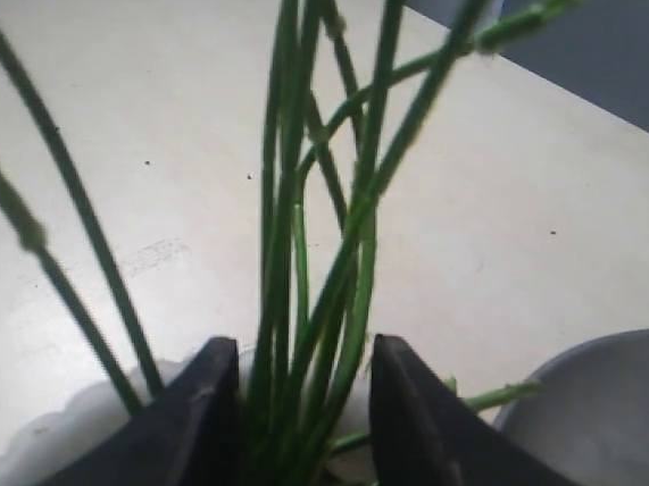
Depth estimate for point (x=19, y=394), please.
0.214 m
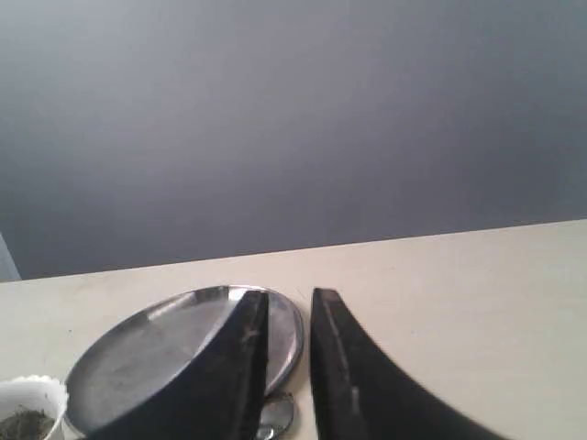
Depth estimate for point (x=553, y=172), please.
0.903 m
